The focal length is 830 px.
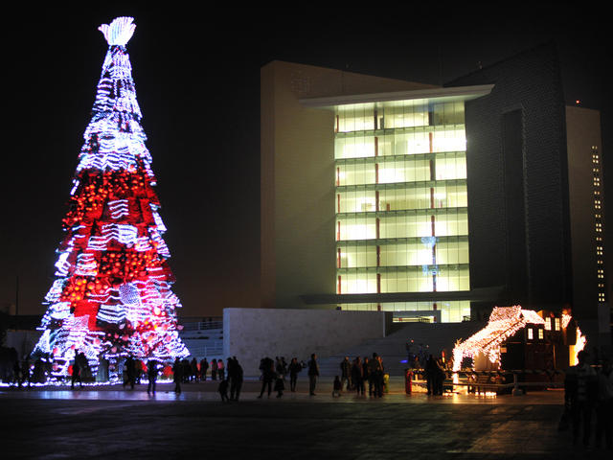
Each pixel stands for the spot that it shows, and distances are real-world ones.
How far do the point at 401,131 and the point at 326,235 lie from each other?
408 inches

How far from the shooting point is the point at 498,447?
13.5 metres

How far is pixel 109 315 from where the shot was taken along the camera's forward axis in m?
32.2

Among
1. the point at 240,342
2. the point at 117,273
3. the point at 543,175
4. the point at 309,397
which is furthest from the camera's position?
the point at 543,175

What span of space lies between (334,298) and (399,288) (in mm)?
5549

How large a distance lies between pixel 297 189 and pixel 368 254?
26.2 feet

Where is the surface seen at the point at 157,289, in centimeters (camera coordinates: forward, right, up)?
(3335, -601, -241)

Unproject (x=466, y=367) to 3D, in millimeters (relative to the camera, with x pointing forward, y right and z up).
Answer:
(33530, 6482, -5554)

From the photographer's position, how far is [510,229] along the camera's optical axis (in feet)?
191

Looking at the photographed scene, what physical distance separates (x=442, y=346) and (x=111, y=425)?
31757 millimetres

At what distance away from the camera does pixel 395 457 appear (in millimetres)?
12411

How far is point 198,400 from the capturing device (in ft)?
83.4

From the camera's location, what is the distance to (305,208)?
6260 centimetres

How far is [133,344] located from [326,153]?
3501 cm

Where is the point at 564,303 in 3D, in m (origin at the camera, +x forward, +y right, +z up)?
(54.06, 16.80, -4.77)

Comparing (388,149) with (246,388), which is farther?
(388,149)

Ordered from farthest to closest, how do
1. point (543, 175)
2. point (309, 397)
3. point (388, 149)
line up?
point (388, 149), point (543, 175), point (309, 397)

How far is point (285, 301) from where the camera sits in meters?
60.3

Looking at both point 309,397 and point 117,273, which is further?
point 117,273

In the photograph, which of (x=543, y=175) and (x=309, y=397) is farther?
(x=543, y=175)

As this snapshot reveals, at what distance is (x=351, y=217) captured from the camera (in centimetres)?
6554

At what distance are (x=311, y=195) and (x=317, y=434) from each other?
48.1 metres

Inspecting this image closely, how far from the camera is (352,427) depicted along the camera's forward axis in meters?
16.7
